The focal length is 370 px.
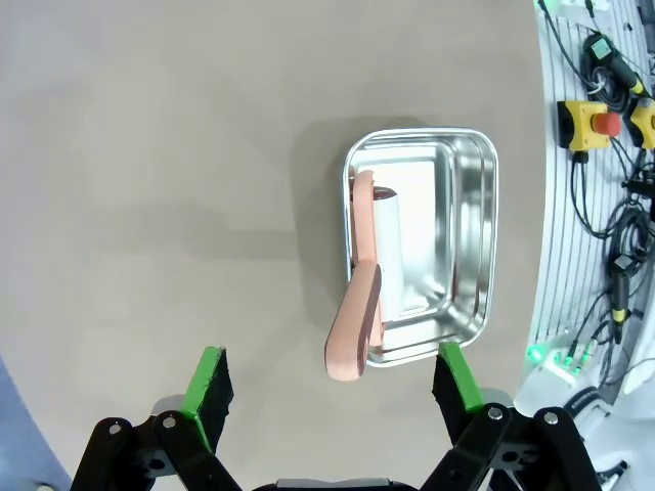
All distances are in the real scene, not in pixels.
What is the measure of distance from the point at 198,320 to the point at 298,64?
22.6 cm

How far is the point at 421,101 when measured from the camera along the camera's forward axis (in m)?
0.29

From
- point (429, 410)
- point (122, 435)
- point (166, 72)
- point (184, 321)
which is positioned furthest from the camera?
point (429, 410)

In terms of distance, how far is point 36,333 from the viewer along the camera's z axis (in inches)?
10.53

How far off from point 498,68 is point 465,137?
10.6 cm

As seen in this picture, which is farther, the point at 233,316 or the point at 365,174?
the point at 233,316

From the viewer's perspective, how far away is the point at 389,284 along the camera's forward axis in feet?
0.93

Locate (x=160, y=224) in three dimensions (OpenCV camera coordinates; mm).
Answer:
(-131, -21, 273)

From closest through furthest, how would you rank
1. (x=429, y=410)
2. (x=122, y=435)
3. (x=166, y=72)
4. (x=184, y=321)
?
1. (x=122, y=435)
2. (x=166, y=72)
3. (x=184, y=321)
4. (x=429, y=410)

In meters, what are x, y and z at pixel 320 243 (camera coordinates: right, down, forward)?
(-0.005, -0.006, 0.310)

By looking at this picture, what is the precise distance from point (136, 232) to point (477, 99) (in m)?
0.32

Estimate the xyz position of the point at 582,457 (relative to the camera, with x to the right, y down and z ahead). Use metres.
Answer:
(0.066, 0.054, 0.069)

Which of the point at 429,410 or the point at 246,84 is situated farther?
the point at 429,410

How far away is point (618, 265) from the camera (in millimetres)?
583

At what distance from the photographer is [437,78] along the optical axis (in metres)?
0.29

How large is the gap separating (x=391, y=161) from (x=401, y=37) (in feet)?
0.36

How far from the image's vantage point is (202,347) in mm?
310

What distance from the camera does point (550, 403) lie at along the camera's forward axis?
558 mm

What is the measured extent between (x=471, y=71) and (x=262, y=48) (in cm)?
18.6

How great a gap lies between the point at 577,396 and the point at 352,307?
1.953 ft

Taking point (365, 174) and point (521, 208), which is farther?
point (521, 208)

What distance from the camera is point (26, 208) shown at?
23.8 cm

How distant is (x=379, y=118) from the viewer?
290 millimetres
